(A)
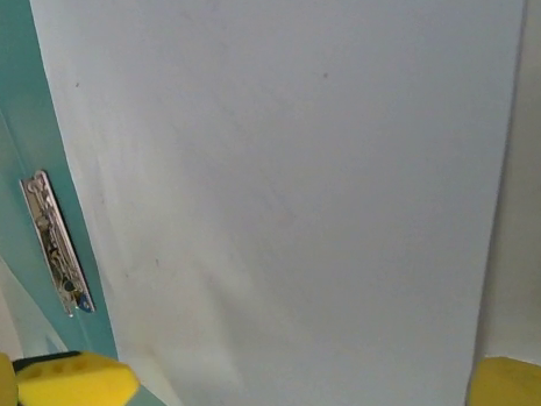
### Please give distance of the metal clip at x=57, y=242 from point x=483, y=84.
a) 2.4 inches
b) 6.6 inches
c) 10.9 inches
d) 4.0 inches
c

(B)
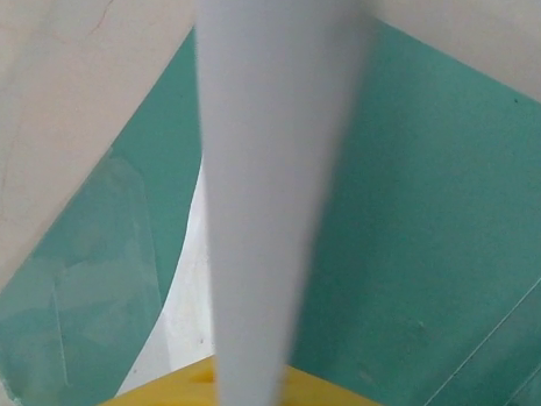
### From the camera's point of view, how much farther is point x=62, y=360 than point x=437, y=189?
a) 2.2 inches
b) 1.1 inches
a

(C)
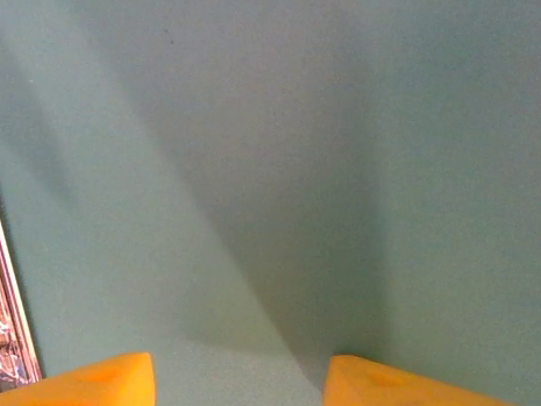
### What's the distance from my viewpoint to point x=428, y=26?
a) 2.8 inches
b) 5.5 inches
a

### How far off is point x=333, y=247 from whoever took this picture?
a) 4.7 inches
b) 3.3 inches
b

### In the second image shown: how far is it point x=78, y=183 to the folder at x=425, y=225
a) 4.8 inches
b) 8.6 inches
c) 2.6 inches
b

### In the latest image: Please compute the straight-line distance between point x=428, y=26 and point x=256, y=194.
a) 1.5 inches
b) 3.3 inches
a

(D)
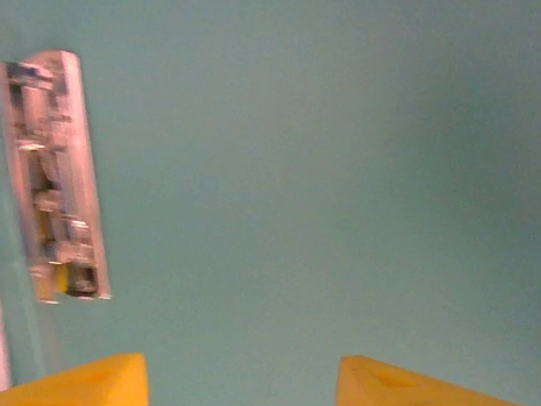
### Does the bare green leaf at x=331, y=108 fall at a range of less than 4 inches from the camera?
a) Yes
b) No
b

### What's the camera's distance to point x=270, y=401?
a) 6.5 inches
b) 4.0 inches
a

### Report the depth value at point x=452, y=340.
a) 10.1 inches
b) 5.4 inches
b

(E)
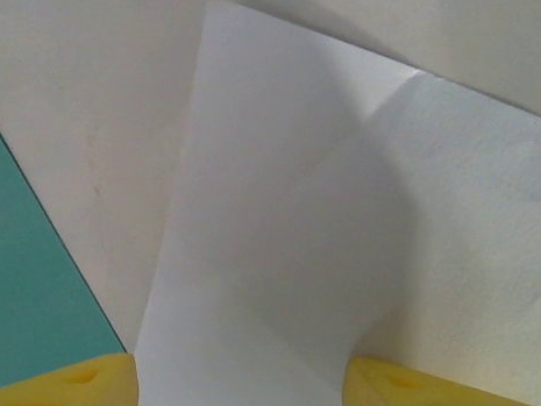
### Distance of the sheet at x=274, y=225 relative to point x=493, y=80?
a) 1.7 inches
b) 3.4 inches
a

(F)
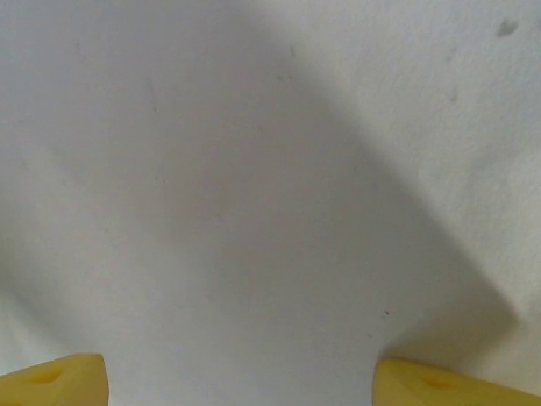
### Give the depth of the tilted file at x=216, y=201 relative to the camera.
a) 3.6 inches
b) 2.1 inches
a

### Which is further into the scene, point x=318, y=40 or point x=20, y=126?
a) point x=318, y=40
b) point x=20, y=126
b

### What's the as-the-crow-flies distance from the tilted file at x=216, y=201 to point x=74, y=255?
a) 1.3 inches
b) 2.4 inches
b

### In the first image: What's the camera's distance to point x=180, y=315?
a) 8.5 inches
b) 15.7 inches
a

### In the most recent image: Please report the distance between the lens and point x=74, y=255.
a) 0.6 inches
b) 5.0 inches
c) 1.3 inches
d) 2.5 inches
b

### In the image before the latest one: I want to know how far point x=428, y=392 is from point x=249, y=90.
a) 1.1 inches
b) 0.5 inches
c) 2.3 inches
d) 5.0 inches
c

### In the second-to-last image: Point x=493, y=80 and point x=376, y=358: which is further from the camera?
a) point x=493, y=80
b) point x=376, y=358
b

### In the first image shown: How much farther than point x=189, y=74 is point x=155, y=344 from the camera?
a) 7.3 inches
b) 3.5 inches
b

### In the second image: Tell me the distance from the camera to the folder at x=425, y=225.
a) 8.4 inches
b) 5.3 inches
a

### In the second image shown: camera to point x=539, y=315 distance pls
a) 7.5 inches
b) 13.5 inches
a

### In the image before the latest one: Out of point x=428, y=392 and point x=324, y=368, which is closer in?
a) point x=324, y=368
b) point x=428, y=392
b

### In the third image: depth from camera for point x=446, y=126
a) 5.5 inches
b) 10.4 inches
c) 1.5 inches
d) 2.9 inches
d

